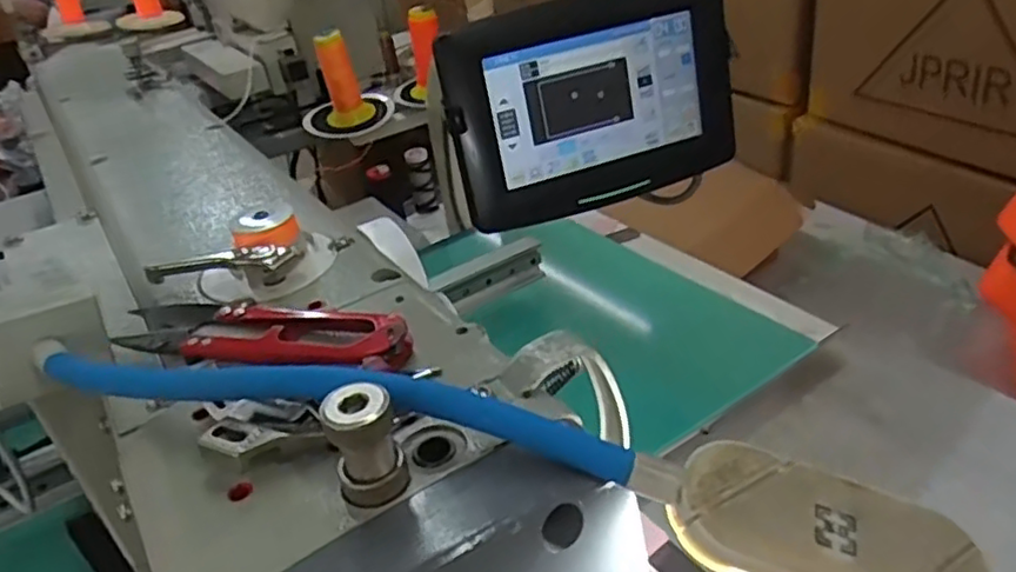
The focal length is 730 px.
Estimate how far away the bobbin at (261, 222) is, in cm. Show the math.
Endpoints: (230, 227), (299, 224)
True span: about 2.7 cm
Span in pixels = sqrt((299 - 230)^2 + (227 - 224)^2) = 69 px
Distance = focal length * true span / span in pixels = 730 * 2.7 / 69 = 28.6 cm
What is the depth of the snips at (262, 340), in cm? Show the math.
Endpoints: (111, 338), (413, 351)
True span: about 10.0 cm
Span in pixels = sqrt((413 - 111)^2 + (351 - 338)^2) = 302 px
Distance = focal length * true span / span in pixels = 730 * 10.0 / 302 = 24.2 cm
